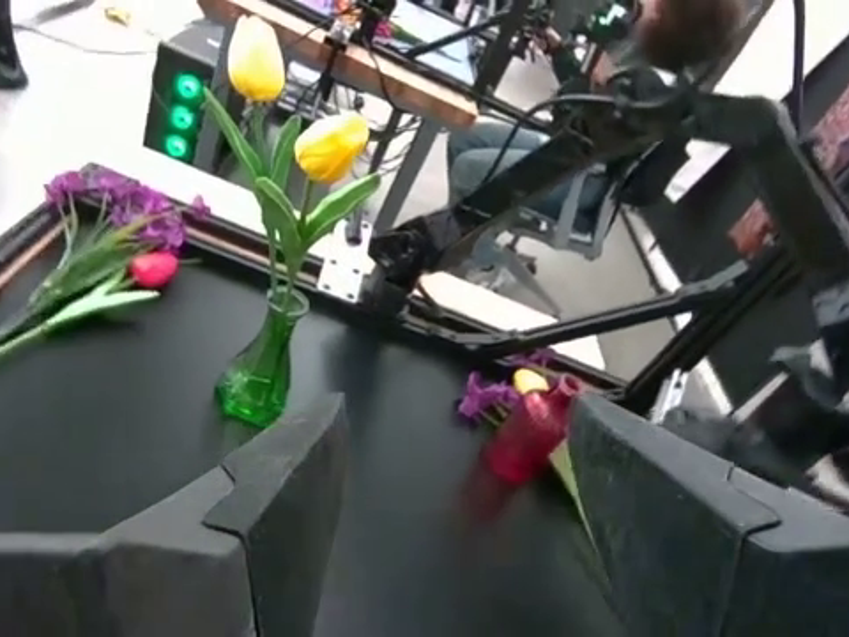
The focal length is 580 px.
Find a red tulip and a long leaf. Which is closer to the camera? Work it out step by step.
Red tulip: at (154, 266), depth ≈ 57.7 cm
Long leaf: at (335, 206), depth ≈ 36.2 cm
Comparison: 36.2 < 57.7
Closer: long leaf
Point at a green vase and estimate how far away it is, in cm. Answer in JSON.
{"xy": [253, 386], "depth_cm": 51.3}
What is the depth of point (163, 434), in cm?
48.2
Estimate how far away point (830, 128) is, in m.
2.56
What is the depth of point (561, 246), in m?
2.15
